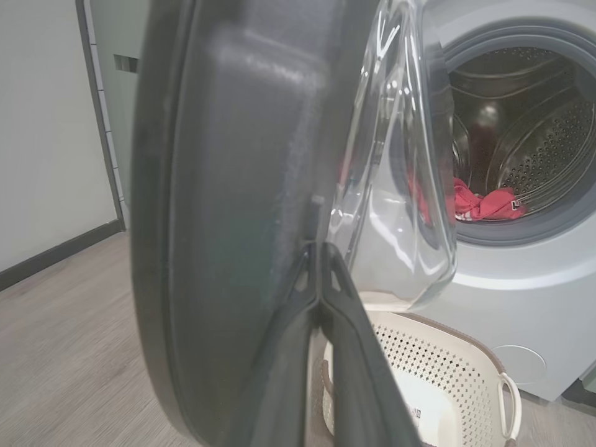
How far is the surface at (134, 409) located from the surface at (514, 26)? (in m)

0.858

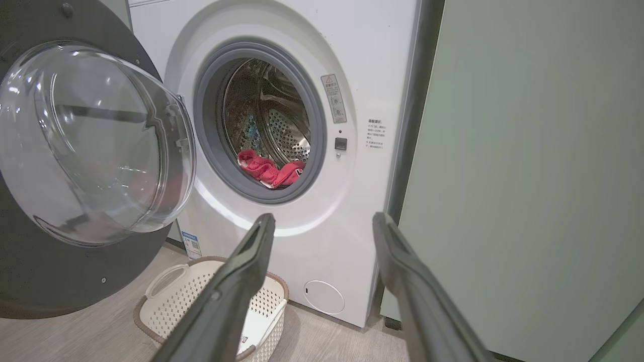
How far is the surface at (316, 157) located from the surface at (375, 278)? (in m)

0.308

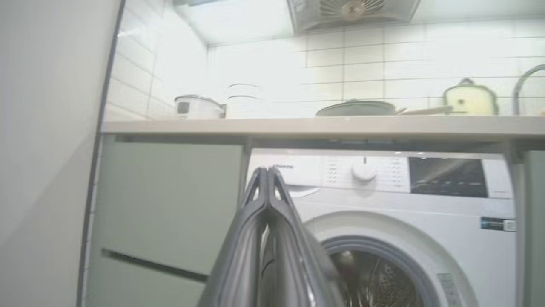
How far is the surface at (110, 16) located from the surface at (351, 124)? (in m)

0.948

